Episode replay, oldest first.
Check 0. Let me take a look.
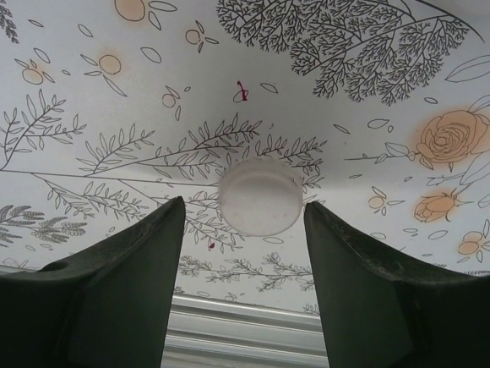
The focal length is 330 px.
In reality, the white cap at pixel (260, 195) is 40 mm wide.
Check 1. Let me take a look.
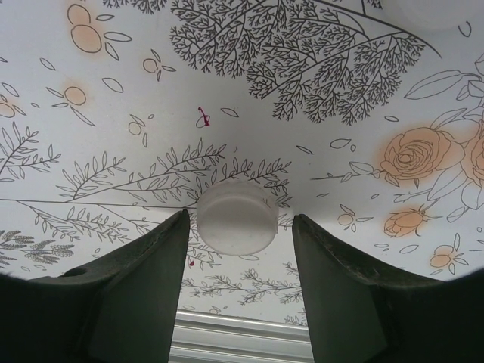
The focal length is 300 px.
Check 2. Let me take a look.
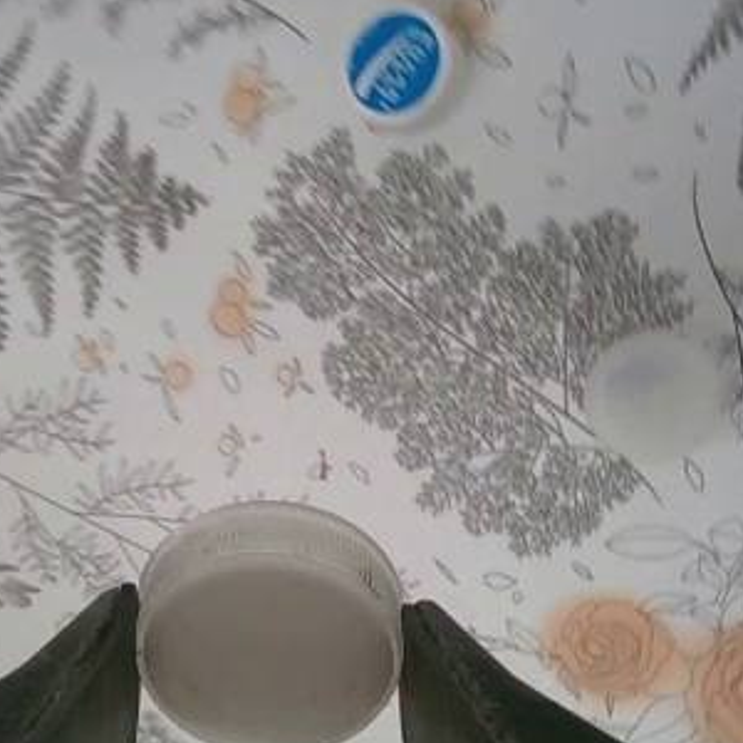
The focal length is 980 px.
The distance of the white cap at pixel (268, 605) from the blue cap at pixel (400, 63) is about 166 mm.
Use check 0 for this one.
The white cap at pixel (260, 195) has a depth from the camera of 150 mm.
